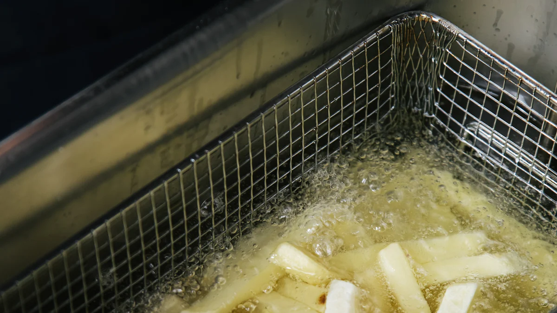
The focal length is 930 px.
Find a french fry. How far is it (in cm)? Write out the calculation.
Pixel: (415, 250)
Opposite edges: (329, 262), (487, 241)
Span in the image = sqrt((487 - 329)^2 + (262 - 241)^2) = 159 px
Physical span ≈ 7.0 cm
Distance from the camera = focal length * physical span / span in the image = 930 * 7.0 / 159 = 40.9 cm
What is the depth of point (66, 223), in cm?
37.6
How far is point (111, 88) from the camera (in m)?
0.371
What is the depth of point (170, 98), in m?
0.382
